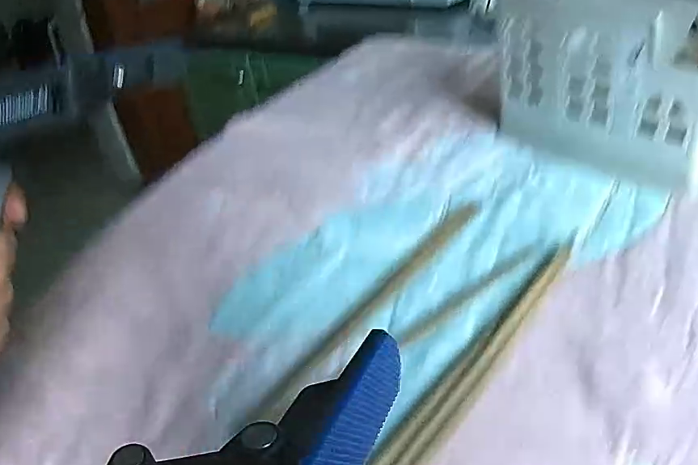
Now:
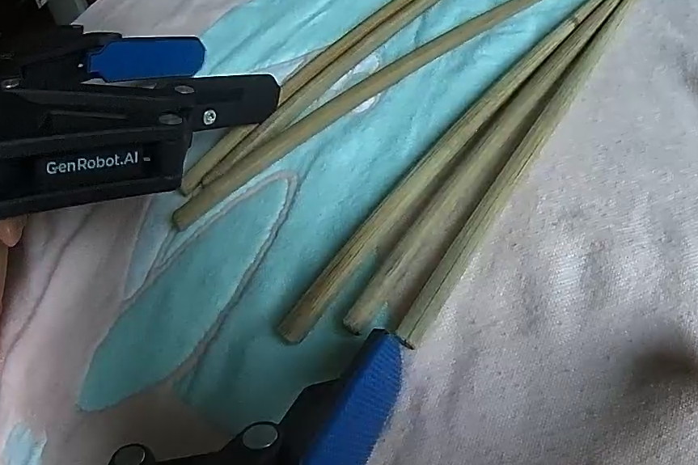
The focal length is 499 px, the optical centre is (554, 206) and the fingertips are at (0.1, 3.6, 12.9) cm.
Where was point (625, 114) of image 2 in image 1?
[526, 410]
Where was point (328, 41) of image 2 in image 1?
[325, 323]
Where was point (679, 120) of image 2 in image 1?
[565, 414]
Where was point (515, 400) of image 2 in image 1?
out of view
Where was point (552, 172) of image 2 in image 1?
[469, 453]
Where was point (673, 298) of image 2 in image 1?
out of view
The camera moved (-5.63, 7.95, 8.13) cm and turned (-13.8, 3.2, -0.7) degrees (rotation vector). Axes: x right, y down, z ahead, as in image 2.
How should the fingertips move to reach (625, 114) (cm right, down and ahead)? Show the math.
In image 1: (526, 410)
Lens distortion: too large to triangulate
Estimated depth ≈ 18.2 cm
Right of the camera = (x - centre x) · depth / focal length = (625 - 554) · 18.2 / 499 = 2.6 cm
Down from the camera = (y - centre y) · depth / focal length = (114 - 206) · 18.2 / 499 = -3.4 cm
From the fingertips = (right, down, depth) - fingertips = (2.6, -3.4, 18.2) - (0.1, 3.6, 12.9) = (2.5, -7.0, 5.3) cm
Would the fingertips close on that exact spot? no
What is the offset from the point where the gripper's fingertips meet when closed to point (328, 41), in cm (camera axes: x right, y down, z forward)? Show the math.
In image 1: (325, 323)
Lens distortion: too large to triangulate
Estimated depth ≈ 20.6 cm
Right of the camera ≈ -10.5 cm
Down from the camera ≈ -7.7 cm
From the fingertips = (right, down, depth) - fingertips = (-10.5, -7.7, 20.6) - (0.1, 3.6, 12.9) = (-10.6, -11.3, 7.7) cm
Would the fingertips close on that exact spot? no
